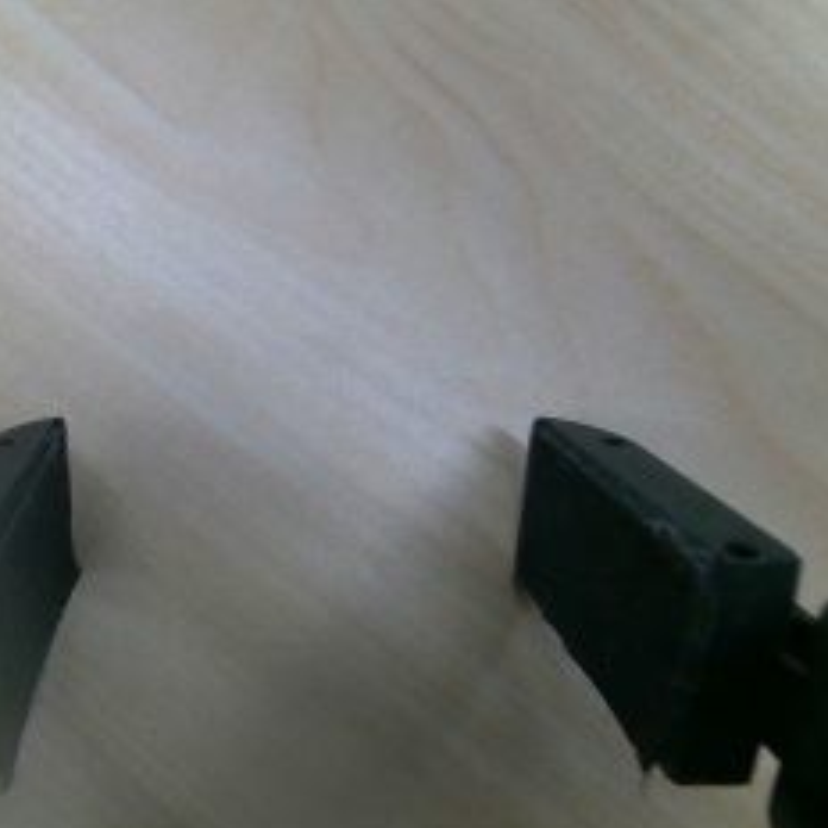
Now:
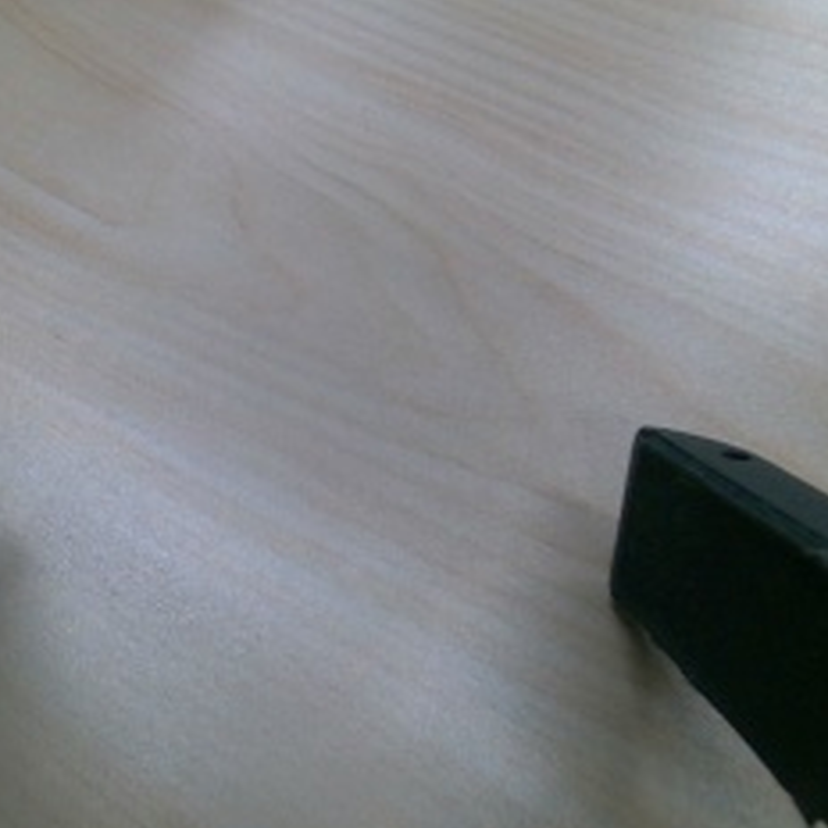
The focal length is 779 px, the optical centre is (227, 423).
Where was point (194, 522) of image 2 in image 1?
[232, 482]
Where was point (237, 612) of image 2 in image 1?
[262, 572]
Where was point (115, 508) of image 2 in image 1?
[158, 459]
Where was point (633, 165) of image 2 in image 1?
[787, 97]
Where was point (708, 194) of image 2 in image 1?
out of view
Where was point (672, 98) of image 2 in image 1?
out of view
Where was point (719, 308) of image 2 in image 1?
[818, 302]
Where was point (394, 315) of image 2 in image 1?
[465, 273]
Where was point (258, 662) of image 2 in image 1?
[276, 619]
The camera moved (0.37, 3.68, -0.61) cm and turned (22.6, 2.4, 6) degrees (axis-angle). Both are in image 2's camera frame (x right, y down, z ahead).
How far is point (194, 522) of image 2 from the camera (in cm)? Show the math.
Same point in image 1: (232, 482)
Lens distortion: small
Corrected for the turn = (232, 482) rotated by (-22.6, -2.4, -6) degrees = (222, 819)
Disparity in y = 819 - 522 = 297 px
Pixels from centre = 819 - 423 = 396 px
Depth = (focal length * move down - pixels from centre * move ahead) / disparity = (779 * 3.68 - 396 * (-0.61)) / 297 = (2866.72 - (-241.56)) / 297 = 3108.28 / 297 = 10.5 cm
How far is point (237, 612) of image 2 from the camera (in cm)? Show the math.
Same point in image 1: (262, 572)
Lens distortion: small
Corrected for the turn = (262, 572) rotated by (-22.6, -2.4, -6) degrees = (268, 932)
Disparity in y = 932 - 612 = 320 px
Pixels from centre = 932 - 423 = 509 px
Depth = (focal length * move down - pixels from centre * move ahead) / disparity = (779 * 3.68 - 509 * (-0.61)) / 320 = (2866.72 - (-310.49)) / 320 = 3177.21 / 320 = 9.9 cm
